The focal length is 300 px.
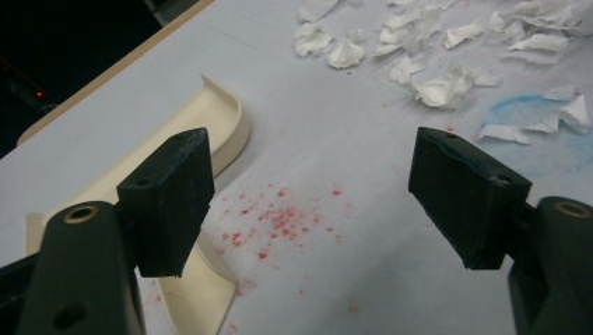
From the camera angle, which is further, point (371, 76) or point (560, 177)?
point (371, 76)

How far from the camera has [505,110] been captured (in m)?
0.15

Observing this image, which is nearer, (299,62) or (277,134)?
(277,134)

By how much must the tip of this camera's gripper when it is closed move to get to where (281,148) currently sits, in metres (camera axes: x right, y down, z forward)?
(-0.014, -0.008, 0.088)

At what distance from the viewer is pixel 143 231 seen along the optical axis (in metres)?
0.07

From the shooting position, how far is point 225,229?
0.571 ft

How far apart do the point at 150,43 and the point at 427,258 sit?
462mm

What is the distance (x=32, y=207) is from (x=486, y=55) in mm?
365

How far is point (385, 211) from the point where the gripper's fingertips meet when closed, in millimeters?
61

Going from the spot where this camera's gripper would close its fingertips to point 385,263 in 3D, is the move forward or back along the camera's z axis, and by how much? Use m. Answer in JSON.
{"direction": "forward", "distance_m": 0.026}

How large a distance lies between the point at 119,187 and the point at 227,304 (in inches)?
3.80

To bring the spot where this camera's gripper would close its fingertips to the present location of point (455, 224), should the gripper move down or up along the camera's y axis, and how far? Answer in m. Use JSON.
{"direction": "down", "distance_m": 0.021}

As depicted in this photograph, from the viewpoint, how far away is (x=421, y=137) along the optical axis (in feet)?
0.34

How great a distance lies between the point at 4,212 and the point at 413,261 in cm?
34.3

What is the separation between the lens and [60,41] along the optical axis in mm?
1412

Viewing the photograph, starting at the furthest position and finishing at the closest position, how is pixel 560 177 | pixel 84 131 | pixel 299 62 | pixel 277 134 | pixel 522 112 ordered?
pixel 84 131, pixel 299 62, pixel 277 134, pixel 522 112, pixel 560 177

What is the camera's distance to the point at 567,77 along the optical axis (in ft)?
0.50

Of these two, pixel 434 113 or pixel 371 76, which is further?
pixel 371 76

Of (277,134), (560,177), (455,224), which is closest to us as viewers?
(455,224)

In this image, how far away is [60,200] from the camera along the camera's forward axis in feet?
0.82

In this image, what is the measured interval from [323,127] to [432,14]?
12.0cm

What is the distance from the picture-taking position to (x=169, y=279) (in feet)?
0.53

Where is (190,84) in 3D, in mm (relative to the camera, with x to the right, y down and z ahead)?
(-100, -79, 286)

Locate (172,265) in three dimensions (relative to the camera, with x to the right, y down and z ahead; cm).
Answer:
(-3.2, 2.6, 7.9)

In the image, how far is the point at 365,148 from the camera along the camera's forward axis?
0.17 m

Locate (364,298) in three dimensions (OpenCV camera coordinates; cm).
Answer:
(2.9, 5.5, 12.9)

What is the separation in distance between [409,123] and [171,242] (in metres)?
0.14
